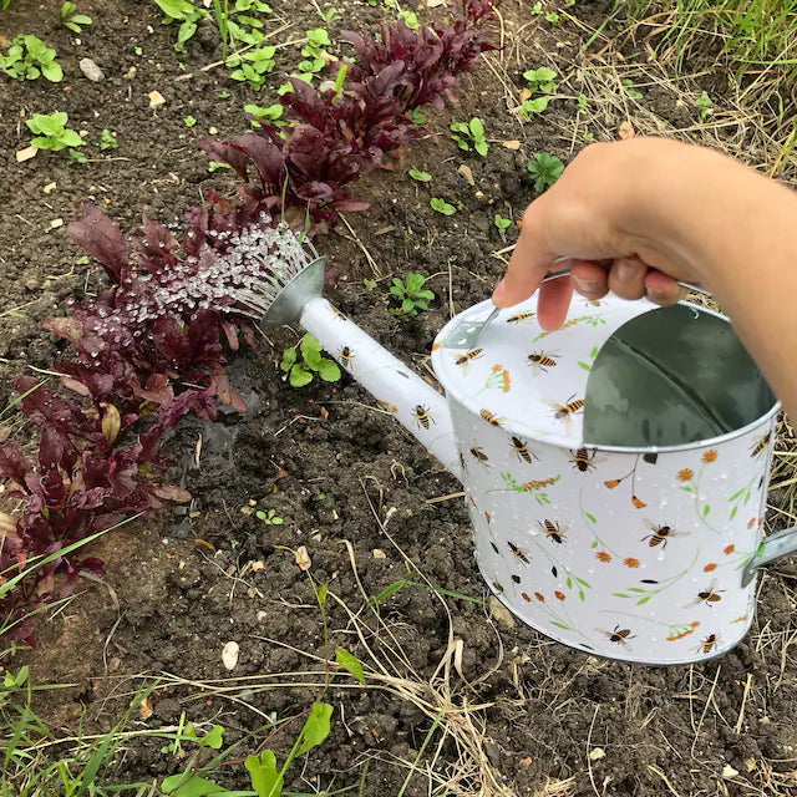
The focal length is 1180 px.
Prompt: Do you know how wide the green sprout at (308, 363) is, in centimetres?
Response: Approx. 4.0 cm

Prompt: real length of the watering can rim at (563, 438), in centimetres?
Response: Approx. 16.5 cm

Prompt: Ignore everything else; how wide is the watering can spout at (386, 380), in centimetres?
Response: Approx. 2.8 cm

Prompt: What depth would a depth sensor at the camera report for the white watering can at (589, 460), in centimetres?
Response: Approx. 56.9 cm

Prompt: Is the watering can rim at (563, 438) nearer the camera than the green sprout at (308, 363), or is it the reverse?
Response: The watering can rim

